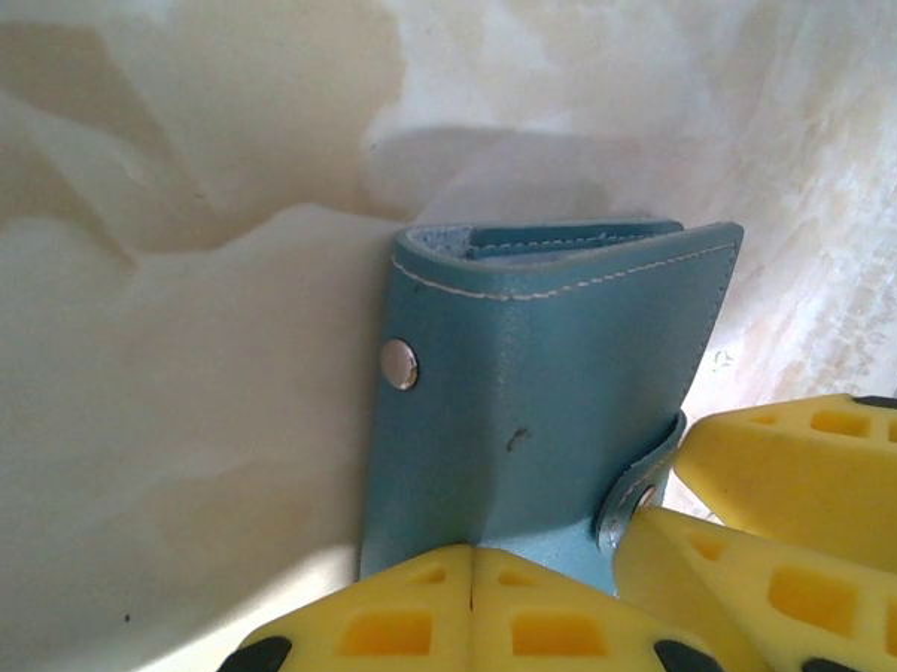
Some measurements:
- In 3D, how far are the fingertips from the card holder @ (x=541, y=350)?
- about 4.1 centimeters
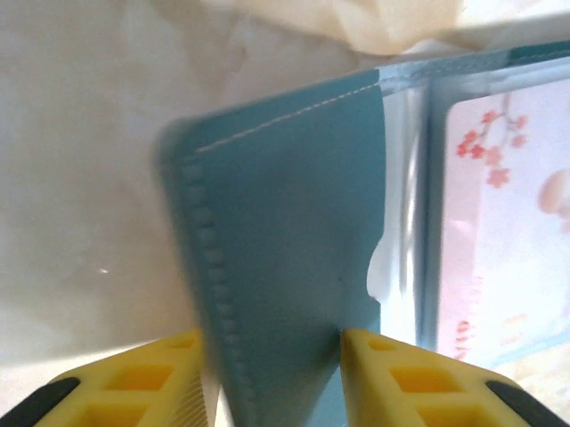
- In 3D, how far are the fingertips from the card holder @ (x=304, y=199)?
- about 4.1 centimeters
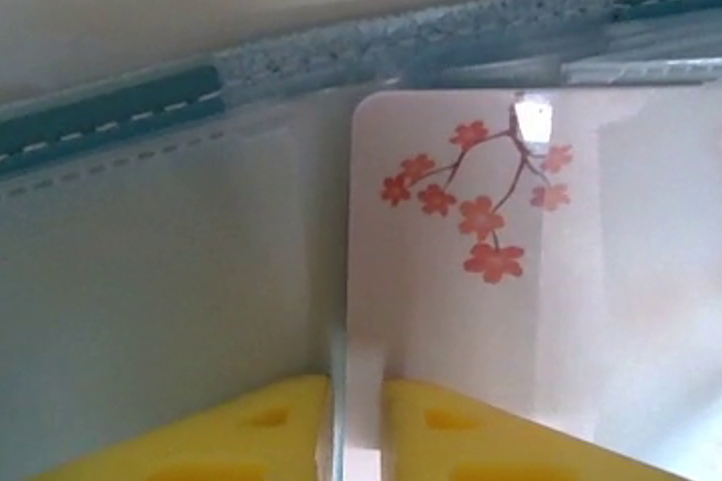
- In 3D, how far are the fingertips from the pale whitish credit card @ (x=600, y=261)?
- about 3.4 centimeters
